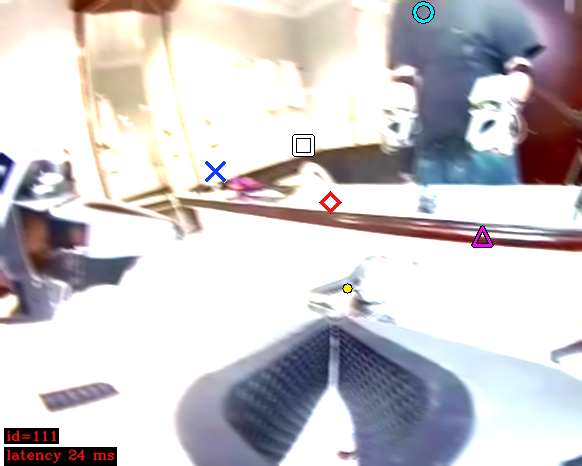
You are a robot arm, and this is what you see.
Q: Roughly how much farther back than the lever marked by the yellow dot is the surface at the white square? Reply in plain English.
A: Taking the lever marked by the yellow dot as the reference, the surface at the white square is farther away by 1.649 m.
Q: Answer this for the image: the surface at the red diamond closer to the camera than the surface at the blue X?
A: yes
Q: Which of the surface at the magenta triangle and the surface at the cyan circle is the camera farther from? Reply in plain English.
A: Between the surface at the magenta triangle and the surface at the cyan circle, the more distant from the lens is the surface at the cyan circle.
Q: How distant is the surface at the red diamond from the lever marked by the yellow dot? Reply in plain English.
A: distance from the lever marked by the yellow dot to the surface at the red diamond is roughly 0.657 m
